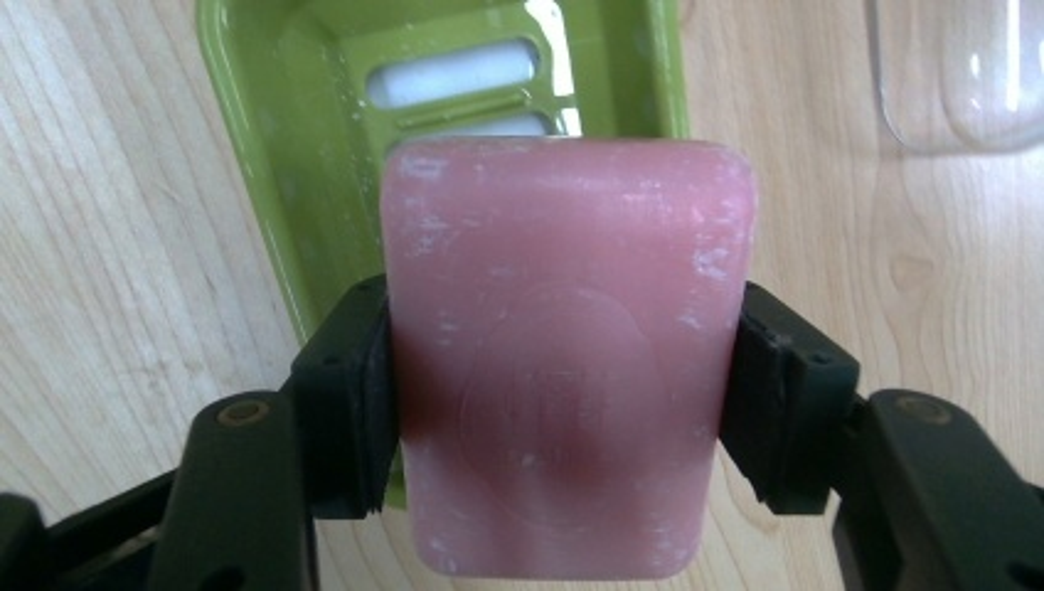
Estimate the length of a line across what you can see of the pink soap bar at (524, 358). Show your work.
Real size ≈ 4.9 cm
Edge pixels: (395, 358), (730, 358)
Apparent size = 730 - 395 = 335 px
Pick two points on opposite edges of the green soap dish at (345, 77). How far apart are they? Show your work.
Real size ≈ 9.0 cm
Edge pixels: (244, 172), (675, 31)
Apparent size = sqrt((675 - 244)^2 + (172 - 31)^2) = 453 px
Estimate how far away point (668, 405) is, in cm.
7.8
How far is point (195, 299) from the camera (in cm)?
14.4
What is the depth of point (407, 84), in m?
0.127
